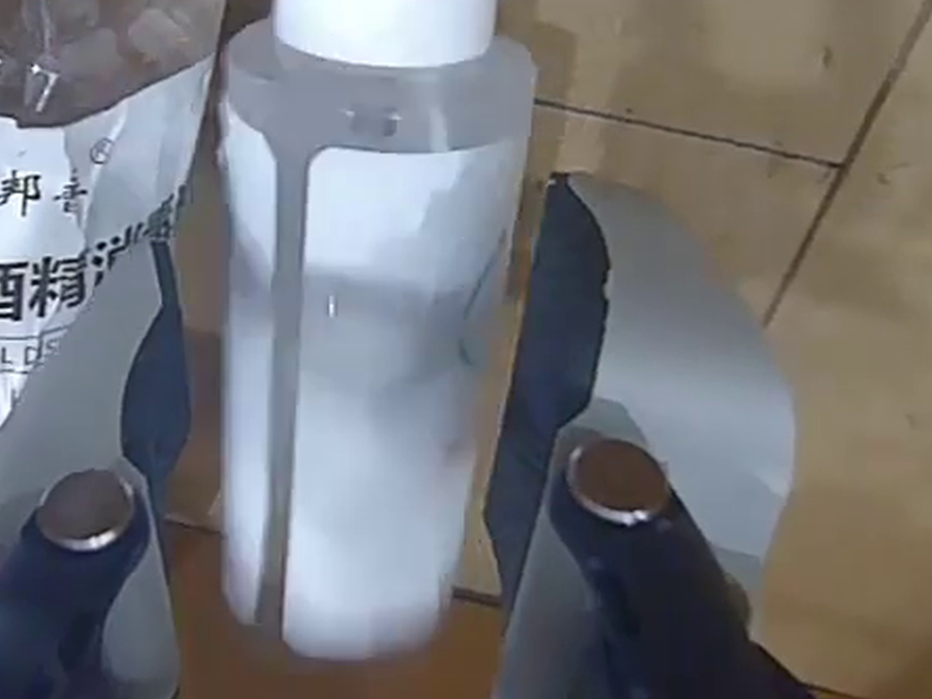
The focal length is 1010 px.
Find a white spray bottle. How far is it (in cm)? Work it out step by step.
Location: (372, 116)
Edges: (221, 114), (523, 164)
Size in the image = sqrt((523 - 221)^2 + (164 - 114)^2) = 306 px
Physical size ≈ 3.1 cm
Distance = focal length * physical size / size in the image = 1010 * 3.1 / 306 = 10.2 cm
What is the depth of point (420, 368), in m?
0.11
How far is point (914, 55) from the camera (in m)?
0.13
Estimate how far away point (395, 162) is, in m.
0.10
